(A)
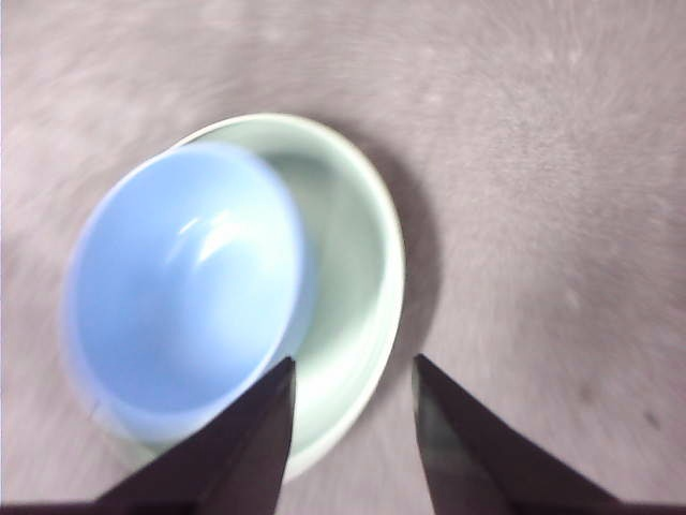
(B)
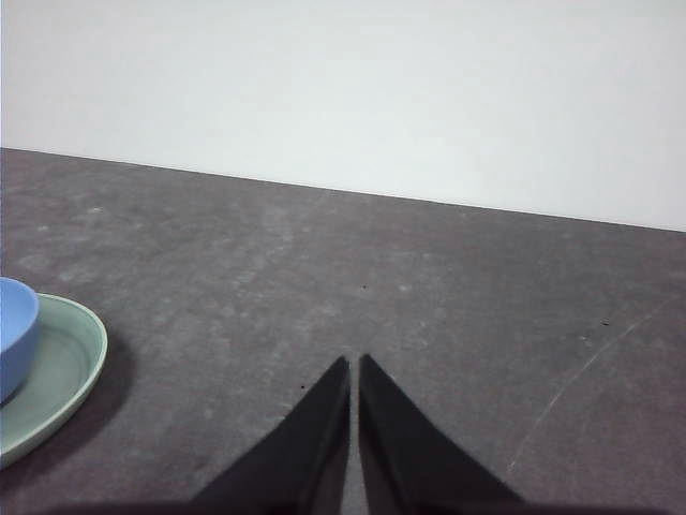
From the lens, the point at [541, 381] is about 15in away.
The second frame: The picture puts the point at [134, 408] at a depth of 13in.
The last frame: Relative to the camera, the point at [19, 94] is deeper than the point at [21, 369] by 20in.
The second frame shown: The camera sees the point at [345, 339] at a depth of 16in.
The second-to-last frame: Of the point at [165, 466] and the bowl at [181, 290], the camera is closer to the point at [165, 466].
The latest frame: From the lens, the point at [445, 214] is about 27in away.
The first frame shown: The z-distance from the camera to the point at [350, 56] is 12in.
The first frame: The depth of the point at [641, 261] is 8in.
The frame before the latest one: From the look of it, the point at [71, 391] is 12in from the camera.
